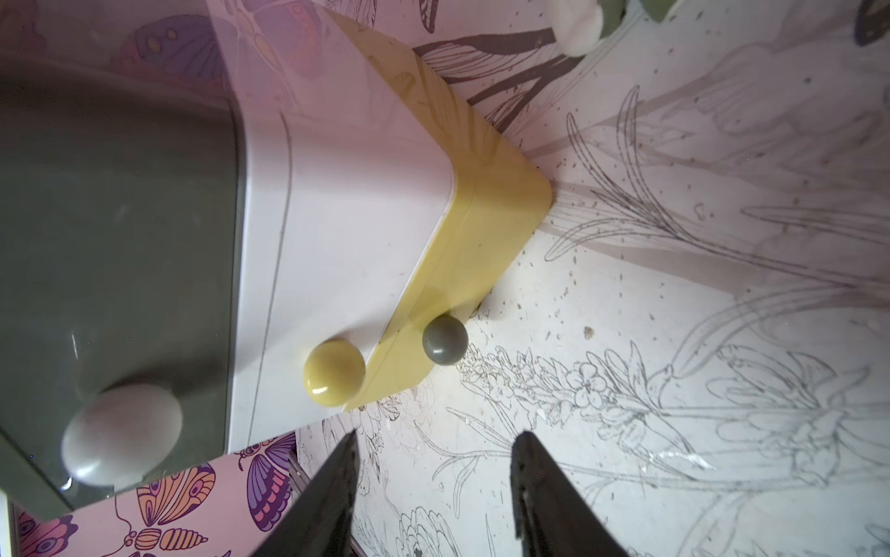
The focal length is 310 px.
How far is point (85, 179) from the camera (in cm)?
6.3
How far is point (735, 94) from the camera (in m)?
0.115
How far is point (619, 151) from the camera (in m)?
0.146
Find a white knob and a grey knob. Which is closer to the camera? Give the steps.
White knob: pixel (123, 437), depth ≈ 9.7 cm
Grey knob: pixel (445, 344), depth ≈ 18.3 cm
Comparison: 9.7 < 18.3
Closer: white knob
